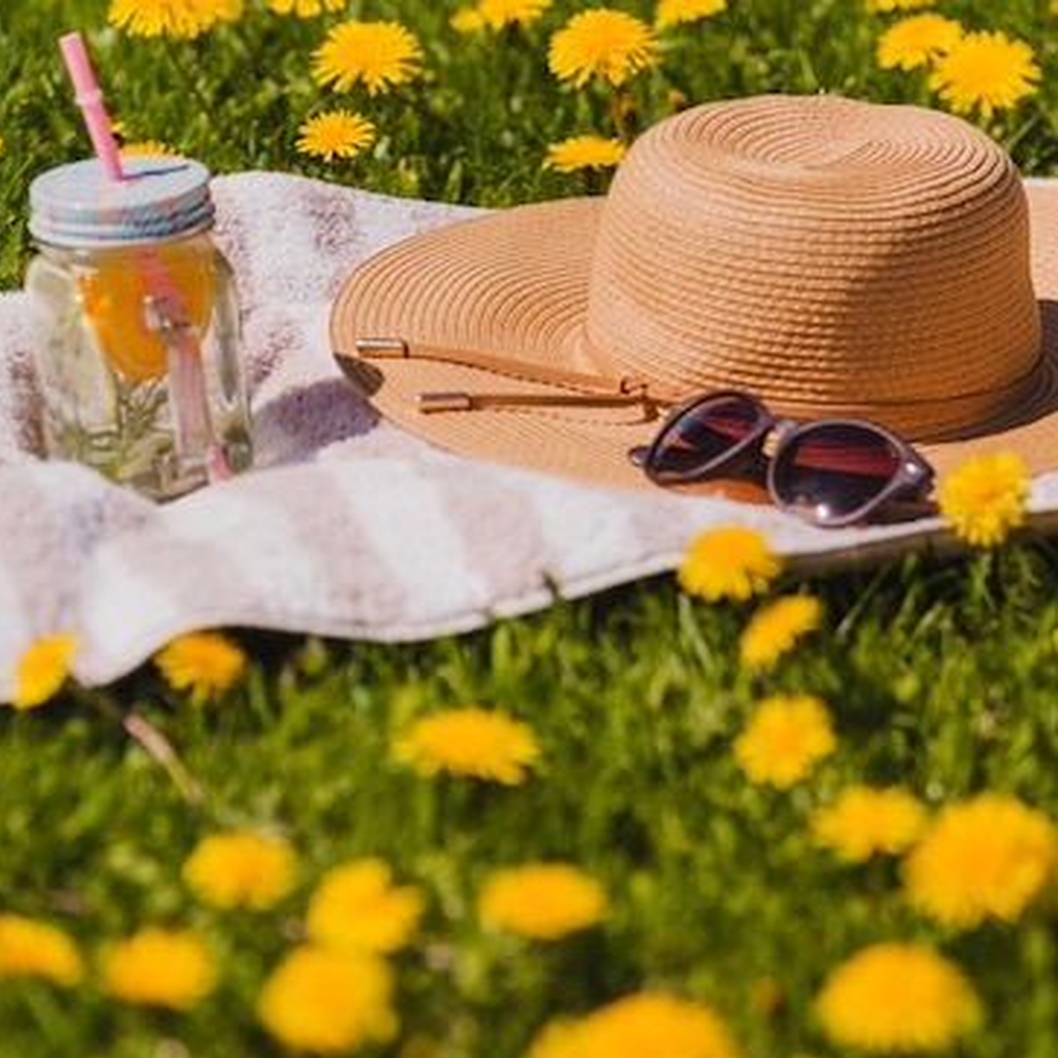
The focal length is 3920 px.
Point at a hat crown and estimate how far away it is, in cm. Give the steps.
Pixel: (823, 260)
Endpoints: (601, 231), (1033, 290)
Span in the image = sqrt((1033 - 601)^2 + (290 - 231)^2) = 436 px
Physical span ≈ 18.1 cm
Depth = focal length * physical span / span in the image = 3920 * 18.1 / 436 = 162.7 cm
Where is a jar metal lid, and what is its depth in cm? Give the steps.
Pixel: (120, 202)
Endpoints: (30, 211), (208, 193)
Span in the image = sqrt((208 - 30)^2 + (211 - 193)^2) = 179 px
Physical span ≈ 7.3 cm
Depth = focal length * physical span / span in the image = 3920 * 7.3 / 179 = 159.9 cm
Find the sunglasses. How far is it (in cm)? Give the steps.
Pixel: (791, 461)
Endpoints: (631, 450), (931, 482)
Span in the image = sqrt((931 - 631)^2 + (482 - 450)^2) = 302 px
Physical span ≈ 12.2 cm
Depth = focal length * physical span / span in the image = 3920 * 12.2 / 302 = 158.4 cm
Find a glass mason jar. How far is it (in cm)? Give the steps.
Pixel: (135, 324)
Endpoints: (97, 161), (170, 496)
Span in the image = sqrt((170 - 97)^2 + (496 - 161)^2) = 343 px
Physical span ≈ 14.4 cm
Depth = focal length * physical span / span in the image = 3920 * 14.4 / 343 = 164.6 cm
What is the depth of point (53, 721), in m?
1.48
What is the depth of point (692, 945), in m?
1.33
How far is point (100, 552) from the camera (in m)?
1.53
